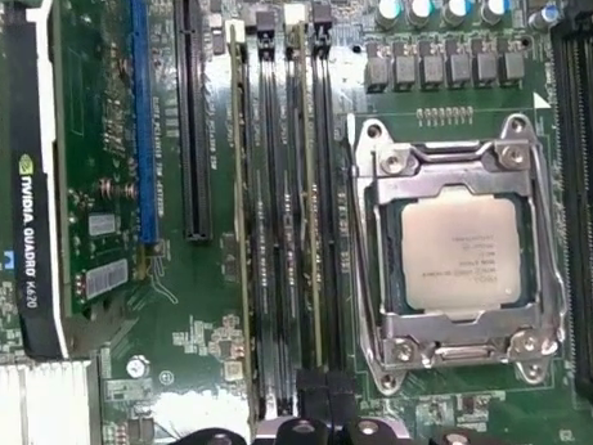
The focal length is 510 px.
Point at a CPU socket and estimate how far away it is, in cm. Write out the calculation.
Pixel: (459, 287)
Edges: (448, 141), (464, 364)
Span in the image = √((464 − 448)² + (364 − 141)²) = 224 px
True span ≈ 8.3 cm
Distance from the camera = focal length × true span ÷ span in the image = 510 × 8.3 ÷ 224 = 18.9 cm
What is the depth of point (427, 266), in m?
0.19
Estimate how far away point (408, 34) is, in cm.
19.5
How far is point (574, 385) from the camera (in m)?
0.19
